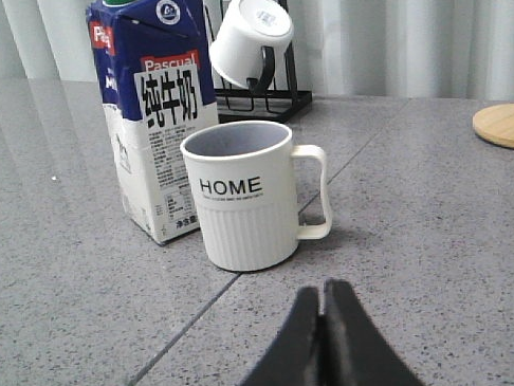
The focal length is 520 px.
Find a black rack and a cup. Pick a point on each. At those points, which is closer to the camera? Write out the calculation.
Black rack: at (277, 104), depth ≈ 77.6 cm
Cup: at (237, 162), depth ≈ 35.5 cm
Compare the depths: 35.5 < 77.6
Closer: cup
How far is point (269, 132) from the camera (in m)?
0.410
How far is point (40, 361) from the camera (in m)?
0.328
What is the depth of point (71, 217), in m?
0.504
